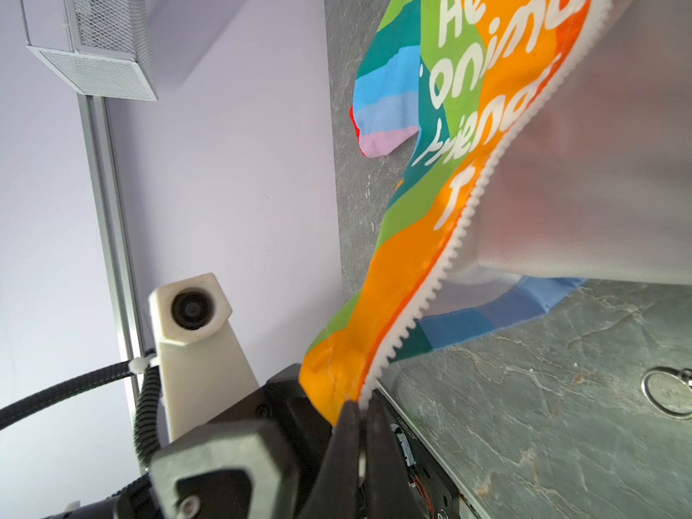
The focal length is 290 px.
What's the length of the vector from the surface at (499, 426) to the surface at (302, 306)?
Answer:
45.9 cm or so.
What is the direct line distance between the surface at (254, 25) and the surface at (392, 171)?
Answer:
Estimated: 43.3 cm.
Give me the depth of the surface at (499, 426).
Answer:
That's 23.8 cm.
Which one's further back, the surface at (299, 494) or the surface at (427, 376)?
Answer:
The more distant is the surface at (427, 376).
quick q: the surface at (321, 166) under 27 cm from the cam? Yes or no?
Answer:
no
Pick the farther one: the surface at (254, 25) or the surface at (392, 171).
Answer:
The surface at (254, 25) lies farther out.
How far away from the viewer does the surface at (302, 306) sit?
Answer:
64.0 cm from the camera.
